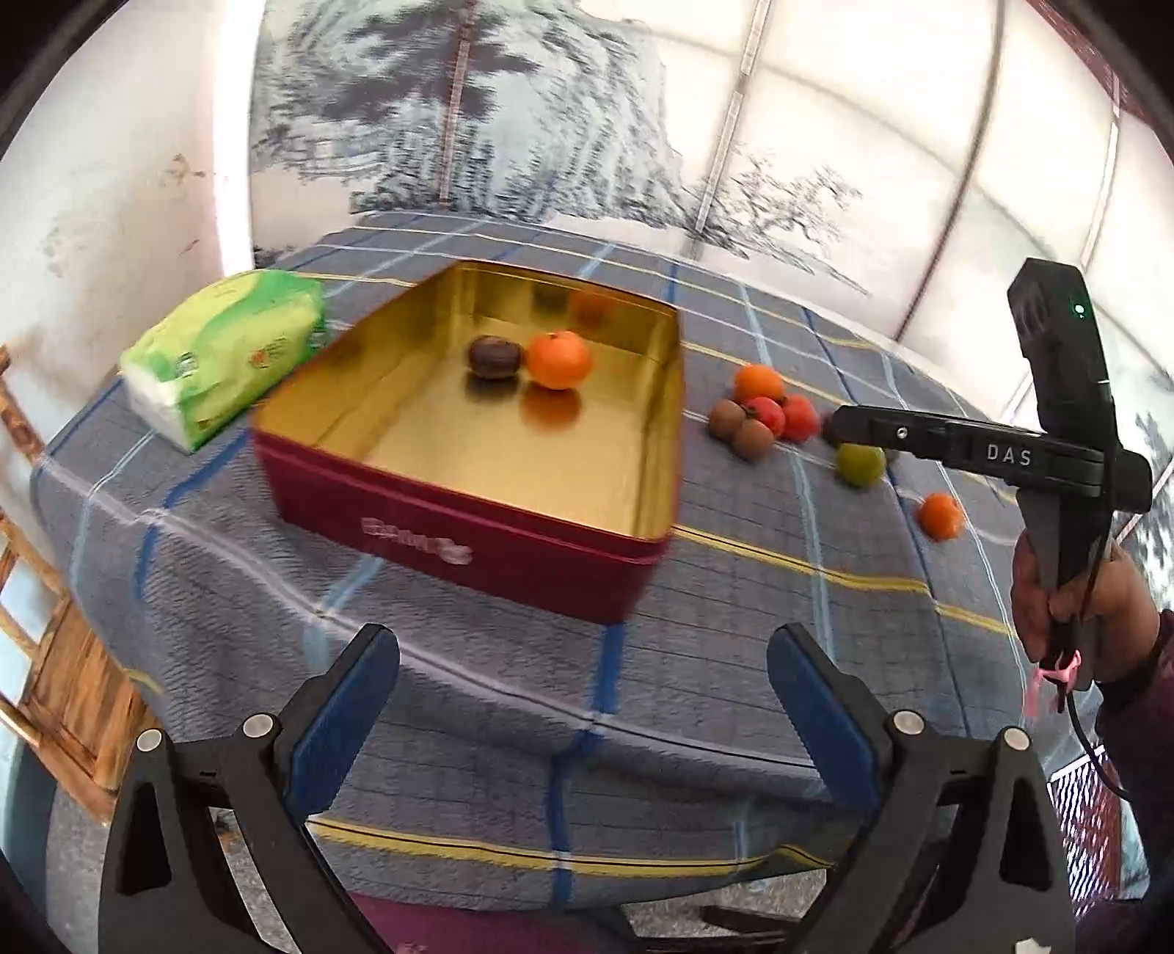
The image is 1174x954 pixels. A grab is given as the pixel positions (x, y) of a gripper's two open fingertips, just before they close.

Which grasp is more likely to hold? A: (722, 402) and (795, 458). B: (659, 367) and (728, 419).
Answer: A

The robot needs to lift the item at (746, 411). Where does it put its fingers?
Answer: [[698, 406], [788, 455]]

